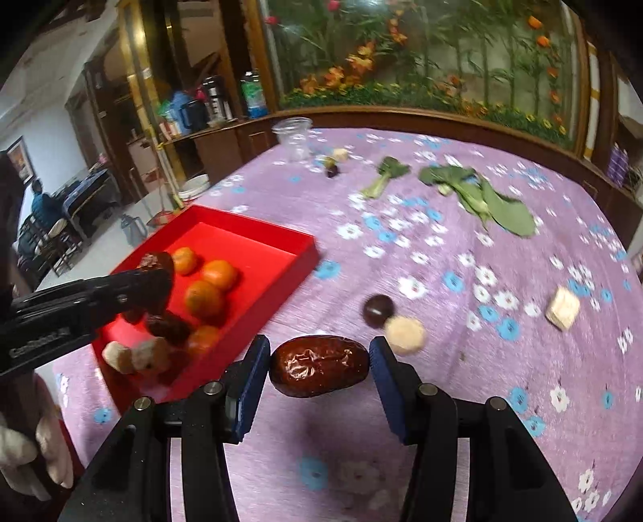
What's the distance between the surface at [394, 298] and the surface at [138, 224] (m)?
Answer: distance from the surface at [394, 298] to the surface at [138, 224] is roughly 2.253 m
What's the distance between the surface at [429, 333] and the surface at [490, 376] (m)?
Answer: distance from the surface at [429, 333] to the surface at [490, 376] is roughly 0.065 m
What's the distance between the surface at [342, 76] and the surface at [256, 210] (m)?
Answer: distance from the surface at [342, 76] to the surface at [256, 210] is roughly 1.165 m
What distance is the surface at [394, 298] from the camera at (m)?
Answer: The distance from the camera to the surface at [394, 298] is 0.209 m.
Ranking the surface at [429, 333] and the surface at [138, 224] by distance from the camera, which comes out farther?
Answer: From the camera's viewpoint, the farther of the surface at [429, 333] and the surface at [138, 224] is the surface at [138, 224].
